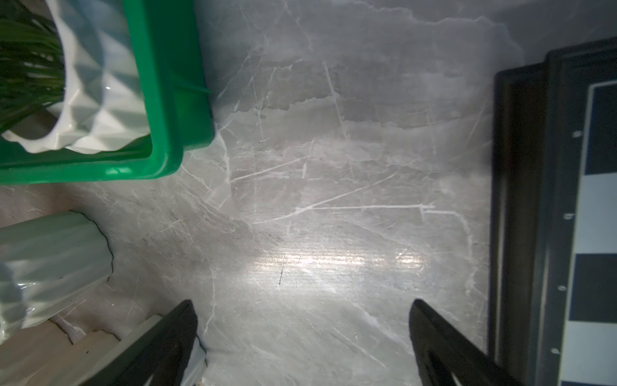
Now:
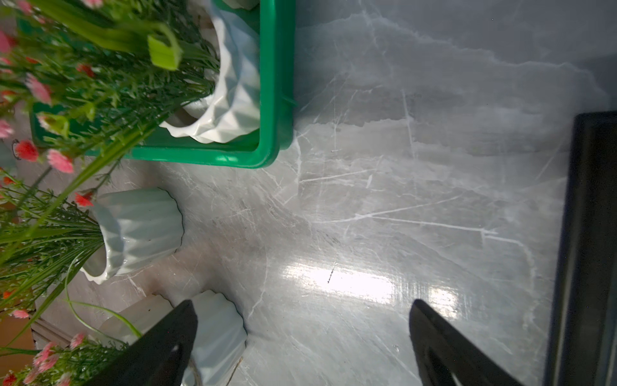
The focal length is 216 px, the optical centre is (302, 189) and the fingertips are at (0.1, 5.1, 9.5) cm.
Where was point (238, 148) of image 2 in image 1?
[135, 155]
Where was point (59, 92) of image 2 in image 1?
out of view
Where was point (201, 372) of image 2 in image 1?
out of view
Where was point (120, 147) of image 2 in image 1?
out of view
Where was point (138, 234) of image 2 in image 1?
[41, 274]
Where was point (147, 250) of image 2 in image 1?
[61, 289]
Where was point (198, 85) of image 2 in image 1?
[51, 78]
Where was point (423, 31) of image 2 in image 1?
out of view
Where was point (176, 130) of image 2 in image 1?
[32, 144]
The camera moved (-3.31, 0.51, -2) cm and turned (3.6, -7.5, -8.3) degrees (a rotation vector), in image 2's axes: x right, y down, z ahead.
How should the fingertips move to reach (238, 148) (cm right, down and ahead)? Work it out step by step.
Match in image 1: (135, 155)
Lens distortion: small
With the camera's turn undone = (135, 155) rotated by (-3.6, 7.5, 8.3) degrees = (182, 151)
Shift in x = 182 − 238 = -56 px
Pixels from centre = 182 − 302 = -120 px
Depth = (focal length × move right − pixels from centre × move ahead) ÷ shift = (216 × (-3.31) − (-120) × (-2)) ÷ (-56) = (-714.96 − 240) ÷ (-56) = -954.96 ÷ (-56) = 17.1 cm
Right of the camera ≈ -5.0 cm
Down from the camera ≈ -3.0 cm
Offset = (right, down, depth) − fingertips = (-5.0, -3.0, 17.1) − (0.1, 5.1, 9.5) = (-5.1, -8.1, 7.6) cm
Would closing now pinch that exact spot? no
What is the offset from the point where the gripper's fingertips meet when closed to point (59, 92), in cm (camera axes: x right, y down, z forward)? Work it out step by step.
Match in image 1: out of view, so can't triangulate
Estimated depth ≈ 8.8 cm
Right of the camera ≈ -9.9 cm
Down from the camera ≈ -3.7 cm
Offset = (right, down, depth) − fingertips = (-9.9, -3.7, 8.8) − (0.1, 5.1, 9.5) = (-10.0, -8.8, -0.7) cm
Would closing now pinch that exact spot? no
